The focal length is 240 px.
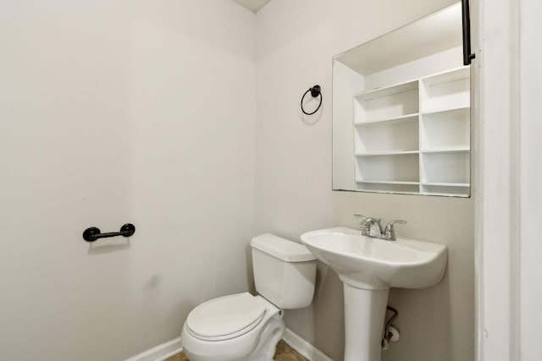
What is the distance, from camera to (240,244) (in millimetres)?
1785

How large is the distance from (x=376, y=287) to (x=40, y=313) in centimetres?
151

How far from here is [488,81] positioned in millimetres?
308

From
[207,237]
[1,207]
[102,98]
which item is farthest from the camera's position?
[207,237]

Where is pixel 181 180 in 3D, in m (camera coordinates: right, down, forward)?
(-0.57, 0.00, 1.51)

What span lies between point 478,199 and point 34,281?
163cm

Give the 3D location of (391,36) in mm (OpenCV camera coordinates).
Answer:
(565, -674, 1105)

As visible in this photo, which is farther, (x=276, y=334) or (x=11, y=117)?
(x=276, y=334)

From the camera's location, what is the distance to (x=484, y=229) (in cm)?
31

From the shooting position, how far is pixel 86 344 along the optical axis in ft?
3.95

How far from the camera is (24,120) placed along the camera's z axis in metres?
1.07

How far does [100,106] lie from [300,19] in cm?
129

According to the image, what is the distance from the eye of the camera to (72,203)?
1173 mm

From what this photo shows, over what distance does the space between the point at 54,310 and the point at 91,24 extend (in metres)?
1.43

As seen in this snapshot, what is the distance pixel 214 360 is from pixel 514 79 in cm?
133

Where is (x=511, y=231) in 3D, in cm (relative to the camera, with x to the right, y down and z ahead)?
(29, 6, 29)

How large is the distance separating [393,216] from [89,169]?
152 cm

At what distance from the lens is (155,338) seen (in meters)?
1.42

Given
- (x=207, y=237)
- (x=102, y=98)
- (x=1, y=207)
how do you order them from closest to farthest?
(x=1, y=207) → (x=102, y=98) → (x=207, y=237)

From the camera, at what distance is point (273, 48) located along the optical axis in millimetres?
1708

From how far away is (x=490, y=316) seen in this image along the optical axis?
0.30 meters

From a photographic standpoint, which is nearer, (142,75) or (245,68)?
(142,75)
